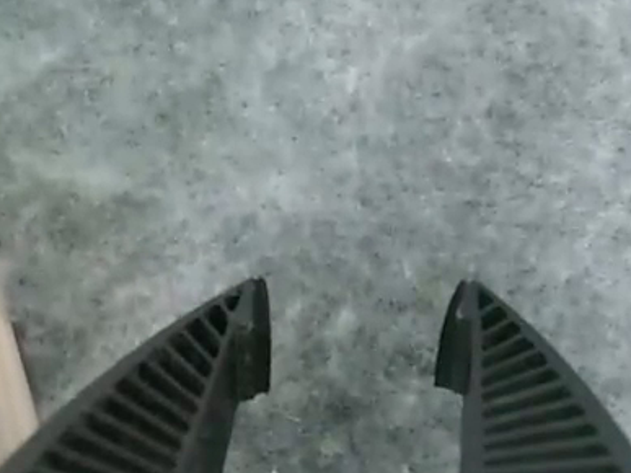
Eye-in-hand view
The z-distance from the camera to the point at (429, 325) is 5.6 inches.
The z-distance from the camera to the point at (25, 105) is 5.9 inches.
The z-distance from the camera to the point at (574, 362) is 5.6 inches.
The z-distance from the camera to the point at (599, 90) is 6.0 inches.
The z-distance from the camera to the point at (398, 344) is 5.6 inches.
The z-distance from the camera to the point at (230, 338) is 4.6 inches.
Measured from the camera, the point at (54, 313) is 5.6 inches away.
